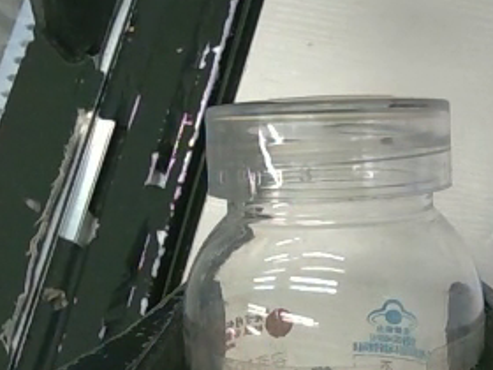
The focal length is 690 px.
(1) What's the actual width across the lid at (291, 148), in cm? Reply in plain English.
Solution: Around 1.4 cm across.
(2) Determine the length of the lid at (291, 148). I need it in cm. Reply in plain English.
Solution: Around 3.5 cm, longest side.
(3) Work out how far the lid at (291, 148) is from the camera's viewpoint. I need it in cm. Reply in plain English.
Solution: 9.2 cm or so.
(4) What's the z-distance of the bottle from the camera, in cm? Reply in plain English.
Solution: The bottle sits about 9.3 cm away.
